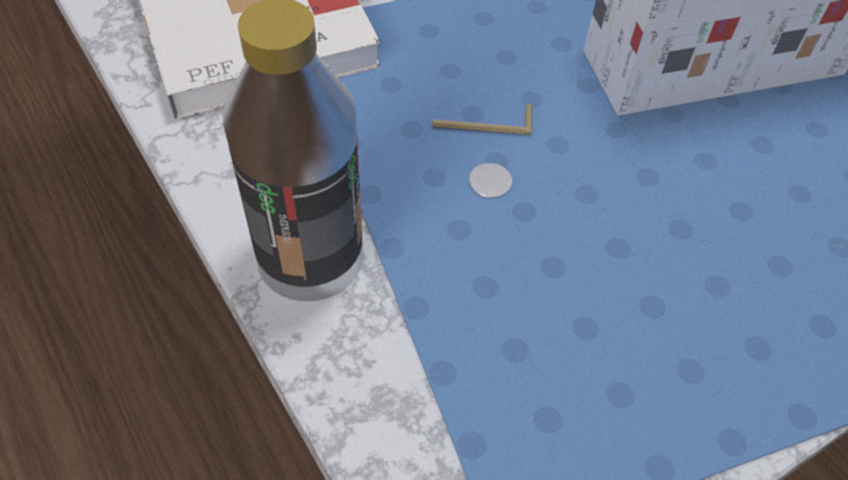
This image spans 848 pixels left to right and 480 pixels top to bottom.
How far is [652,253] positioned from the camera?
0.470 meters

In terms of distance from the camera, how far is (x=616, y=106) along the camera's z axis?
52.7cm

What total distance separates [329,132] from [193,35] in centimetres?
21.7

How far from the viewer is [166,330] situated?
1.121 metres

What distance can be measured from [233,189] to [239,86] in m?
0.148

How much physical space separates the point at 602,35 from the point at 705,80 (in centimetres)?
6.9

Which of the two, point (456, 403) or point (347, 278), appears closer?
point (456, 403)

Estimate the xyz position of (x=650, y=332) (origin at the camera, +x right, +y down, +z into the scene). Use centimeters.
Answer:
(11.8, 4.8, 44.2)

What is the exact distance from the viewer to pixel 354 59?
0.536m

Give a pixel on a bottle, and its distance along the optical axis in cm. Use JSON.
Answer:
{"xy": [294, 155], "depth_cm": 35.4}

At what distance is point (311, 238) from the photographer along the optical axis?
40.2 centimetres

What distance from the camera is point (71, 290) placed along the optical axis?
1151mm

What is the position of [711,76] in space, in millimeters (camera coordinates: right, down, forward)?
(177, -101, 521)

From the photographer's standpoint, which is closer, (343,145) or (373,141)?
(343,145)

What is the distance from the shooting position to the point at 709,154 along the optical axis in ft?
1.683

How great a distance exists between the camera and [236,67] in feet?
1.686

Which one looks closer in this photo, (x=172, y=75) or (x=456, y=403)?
(x=456, y=403)

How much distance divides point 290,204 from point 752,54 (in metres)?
0.308
